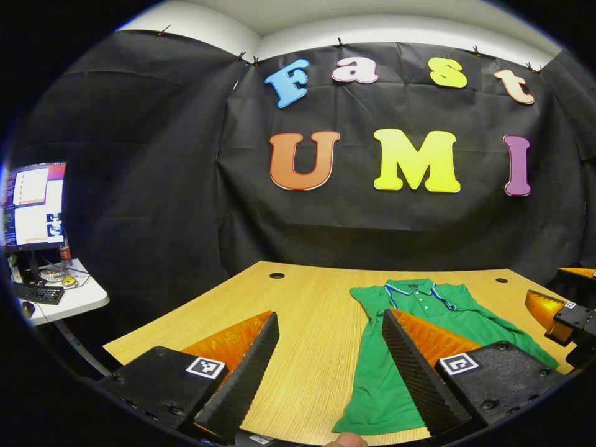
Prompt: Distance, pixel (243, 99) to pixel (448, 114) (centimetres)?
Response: Close to 90.6 centimetres.

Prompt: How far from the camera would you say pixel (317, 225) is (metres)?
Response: 0.730 metres or so.

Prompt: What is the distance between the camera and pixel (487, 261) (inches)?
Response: 20.4 inches.

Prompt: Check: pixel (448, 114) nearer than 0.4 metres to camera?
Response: no

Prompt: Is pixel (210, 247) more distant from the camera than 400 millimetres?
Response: yes

